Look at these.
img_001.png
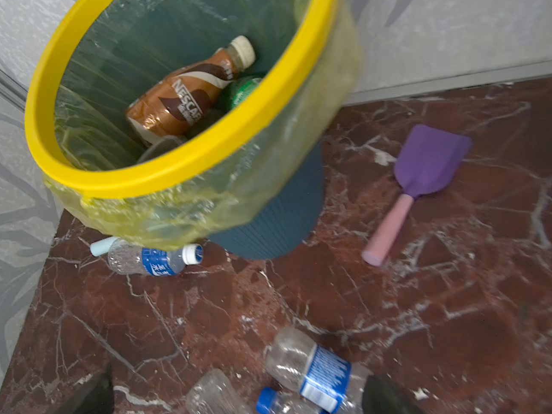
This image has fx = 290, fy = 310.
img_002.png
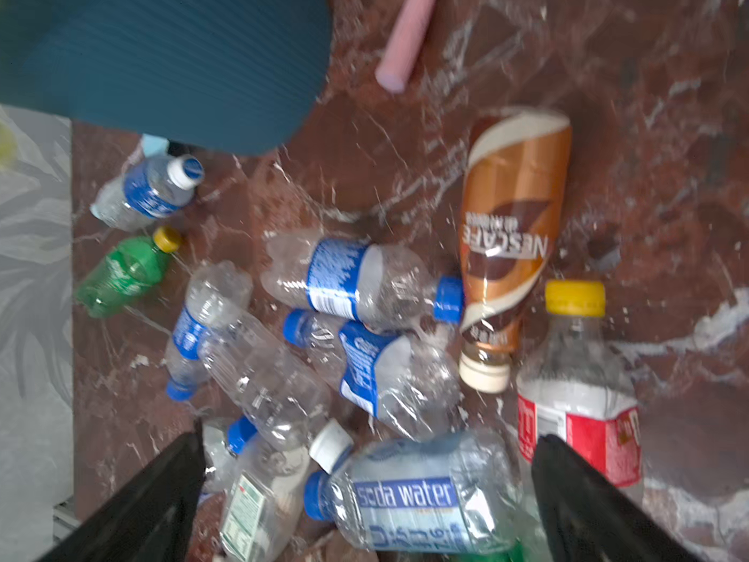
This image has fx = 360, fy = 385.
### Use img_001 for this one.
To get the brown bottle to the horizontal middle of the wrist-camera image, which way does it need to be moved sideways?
Right.

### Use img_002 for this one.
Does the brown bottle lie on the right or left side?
Right.

